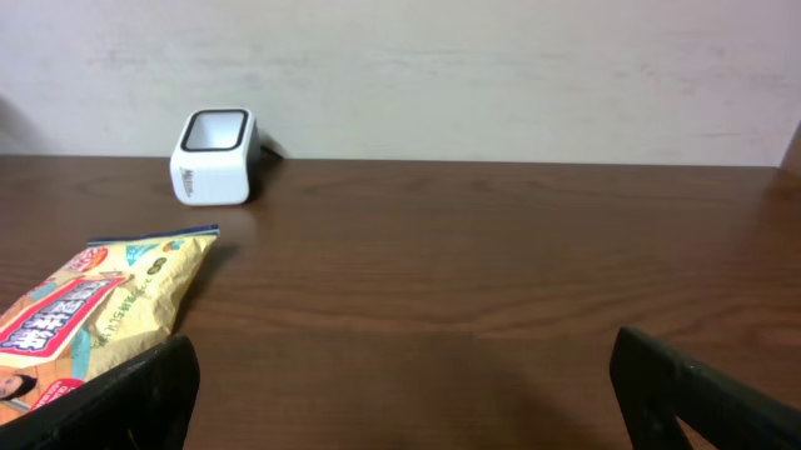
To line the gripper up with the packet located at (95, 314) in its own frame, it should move 0.22 m to the left and 0.11 m down.
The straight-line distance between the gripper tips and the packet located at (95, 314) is 0.29 m.
